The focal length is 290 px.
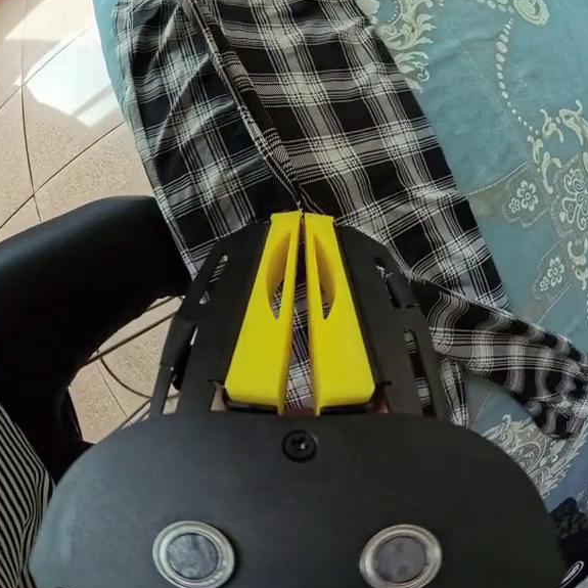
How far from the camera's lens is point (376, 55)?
0.749ft

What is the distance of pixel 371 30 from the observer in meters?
0.221

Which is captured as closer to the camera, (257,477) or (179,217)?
(257,477)

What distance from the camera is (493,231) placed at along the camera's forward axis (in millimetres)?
261

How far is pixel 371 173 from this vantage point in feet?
0.821

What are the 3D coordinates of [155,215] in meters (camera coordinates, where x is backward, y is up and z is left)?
(-0.277, 0.078, 0.149)

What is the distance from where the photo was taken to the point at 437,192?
25.6 centimetres

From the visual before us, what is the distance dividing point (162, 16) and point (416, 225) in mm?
379

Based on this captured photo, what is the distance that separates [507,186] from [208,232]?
0.327 meters

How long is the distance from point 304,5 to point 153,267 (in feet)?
1.137

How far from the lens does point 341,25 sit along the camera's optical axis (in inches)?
8.69

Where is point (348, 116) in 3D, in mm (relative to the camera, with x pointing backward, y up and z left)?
(-241, 173, -54)

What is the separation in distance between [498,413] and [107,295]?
0.472 metres

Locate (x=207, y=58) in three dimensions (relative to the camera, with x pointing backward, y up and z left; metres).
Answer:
(-0.219, 0.235, 0.094)

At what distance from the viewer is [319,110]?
238mm

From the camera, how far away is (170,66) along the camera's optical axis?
223 millimetres

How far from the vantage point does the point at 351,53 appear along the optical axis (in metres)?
0.228

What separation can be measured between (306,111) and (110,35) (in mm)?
291

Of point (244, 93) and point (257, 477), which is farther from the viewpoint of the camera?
point (244, 93)

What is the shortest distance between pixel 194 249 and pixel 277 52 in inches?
8.69

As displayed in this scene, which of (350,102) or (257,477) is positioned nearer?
(257,477)
